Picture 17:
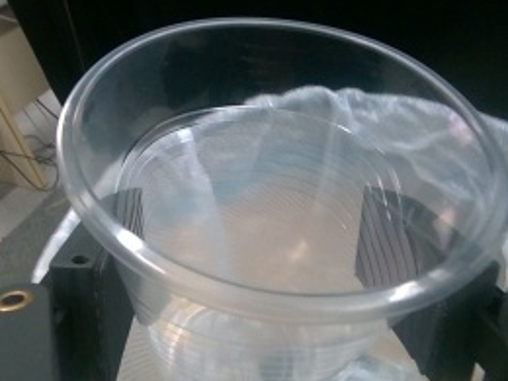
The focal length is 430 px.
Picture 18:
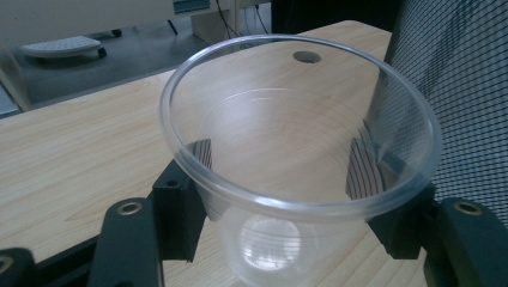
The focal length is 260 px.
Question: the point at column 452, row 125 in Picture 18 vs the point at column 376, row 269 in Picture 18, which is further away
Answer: The point at column 376, row 269 in Picture 18

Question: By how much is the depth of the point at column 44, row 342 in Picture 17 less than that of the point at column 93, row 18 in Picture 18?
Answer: 111.0 centimetres

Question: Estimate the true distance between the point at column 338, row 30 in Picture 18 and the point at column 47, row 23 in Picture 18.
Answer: 120.7 centimetres

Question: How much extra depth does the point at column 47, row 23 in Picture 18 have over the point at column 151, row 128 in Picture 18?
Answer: 79.2 centimetres

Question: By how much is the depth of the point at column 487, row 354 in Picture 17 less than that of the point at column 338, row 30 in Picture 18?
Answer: 48.5 centimetres

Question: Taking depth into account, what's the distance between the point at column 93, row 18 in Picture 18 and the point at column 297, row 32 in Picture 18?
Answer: 101.3 centimetres

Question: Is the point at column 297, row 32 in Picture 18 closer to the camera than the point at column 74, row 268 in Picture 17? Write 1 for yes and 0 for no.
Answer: 0

